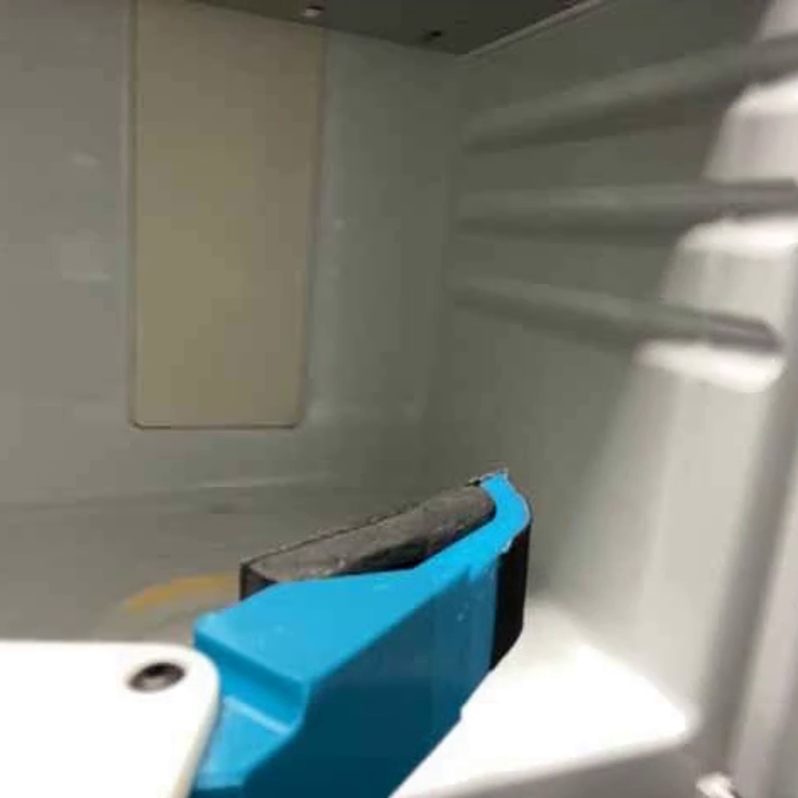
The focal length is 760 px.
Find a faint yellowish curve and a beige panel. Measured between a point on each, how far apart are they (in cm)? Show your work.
Faint yellowish curve: pixel (174, 592), depth ~ 31.7 cm
Beige panel: pixel (220, 222), depth ~ 46.1 cm
Offset in the image plane ~ 18.9 cm
Depth offset = 46.1 - 31.7 = 14.4 cm
Straight-line distance = sqrt(offset in the image plane**2 + depth offset**2) = sqrt(18.9**2 + 14.4**2) = 23.8 cm
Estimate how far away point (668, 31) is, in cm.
30.2
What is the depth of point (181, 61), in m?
0.436
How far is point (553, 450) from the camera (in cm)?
38.1
